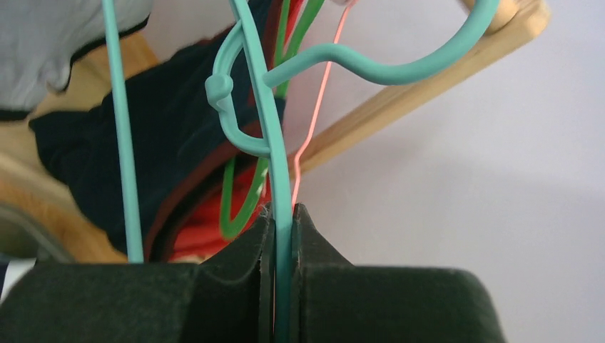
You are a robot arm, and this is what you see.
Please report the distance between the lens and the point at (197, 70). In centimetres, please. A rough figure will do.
48 centimetres

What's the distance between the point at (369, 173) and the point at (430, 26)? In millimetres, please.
234 millimetres

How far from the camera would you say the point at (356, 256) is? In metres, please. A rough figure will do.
0.61 metres

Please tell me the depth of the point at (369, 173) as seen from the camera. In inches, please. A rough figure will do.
20 inches

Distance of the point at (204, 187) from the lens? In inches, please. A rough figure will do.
12 inches

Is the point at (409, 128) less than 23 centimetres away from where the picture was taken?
nope

